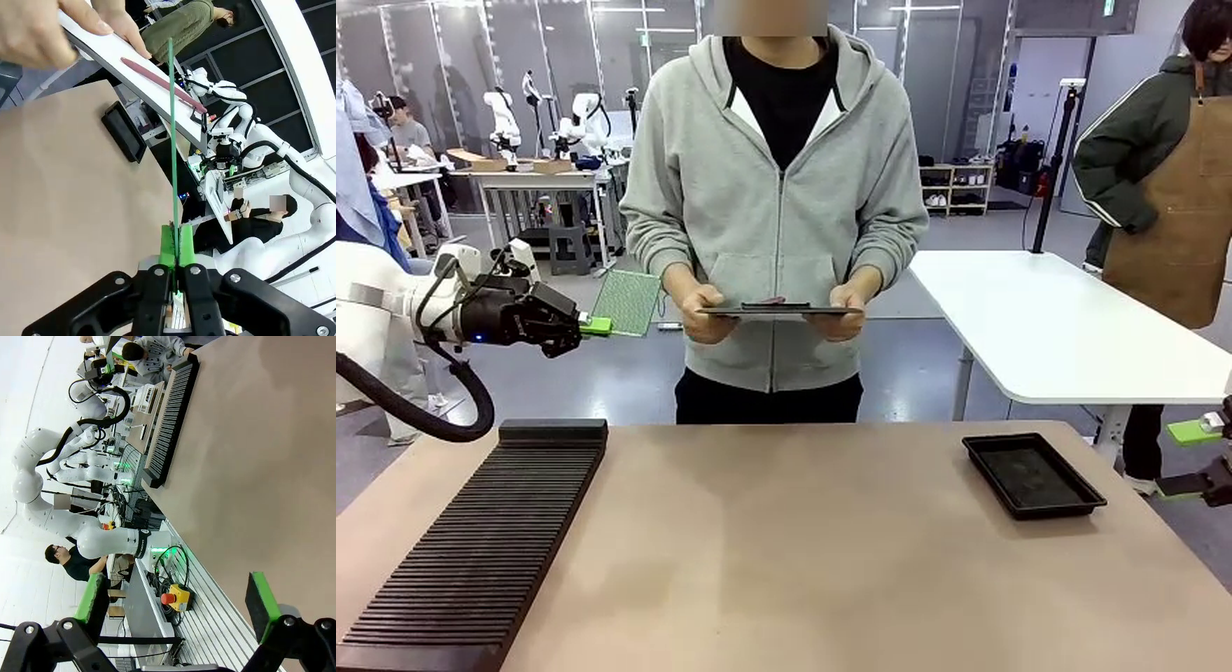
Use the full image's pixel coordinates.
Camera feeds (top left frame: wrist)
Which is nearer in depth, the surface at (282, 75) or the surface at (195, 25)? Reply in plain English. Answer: The surface at (195, 25) is closer to the camera.
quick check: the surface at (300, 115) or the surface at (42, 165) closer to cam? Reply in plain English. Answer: It's the surface at (42, 165).
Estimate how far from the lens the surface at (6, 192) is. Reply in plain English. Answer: It's about 0.34 metres away.
